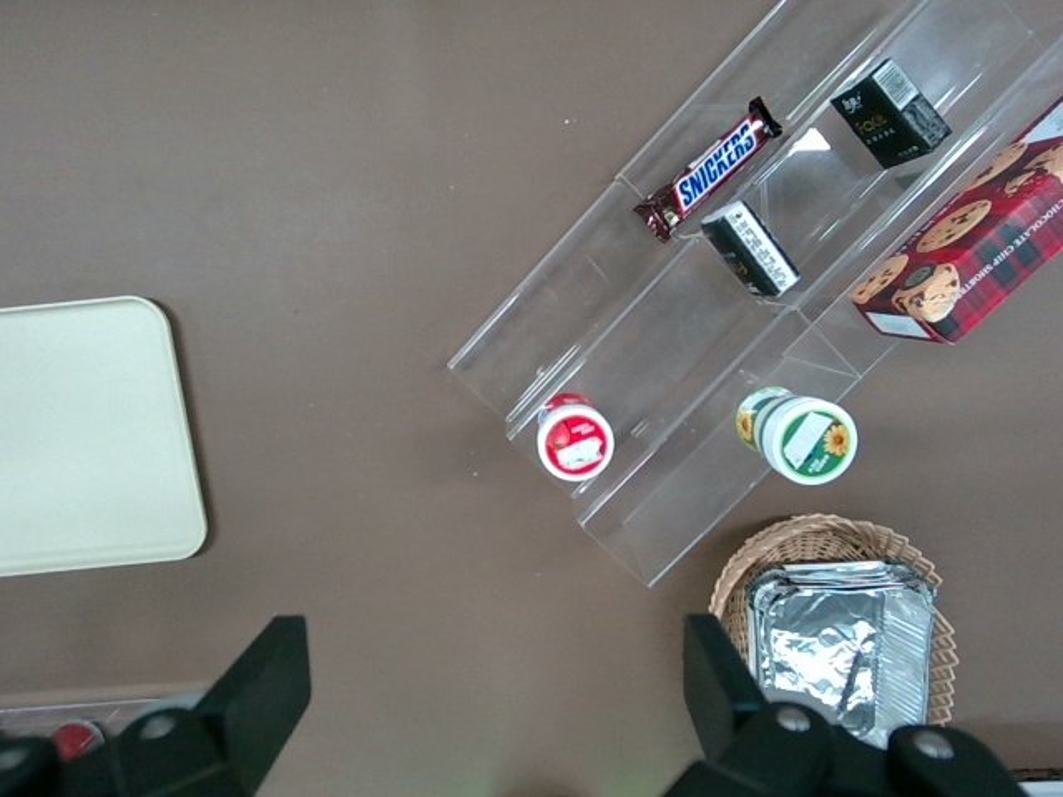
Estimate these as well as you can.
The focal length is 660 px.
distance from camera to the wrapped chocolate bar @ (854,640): 616 millimetres
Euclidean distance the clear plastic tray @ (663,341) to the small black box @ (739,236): 193 millimetres
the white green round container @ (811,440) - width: 49 millimetres
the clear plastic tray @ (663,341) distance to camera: 621 millimetres
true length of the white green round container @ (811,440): 82 millimetres
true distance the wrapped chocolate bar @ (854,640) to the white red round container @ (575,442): 376 millimetres
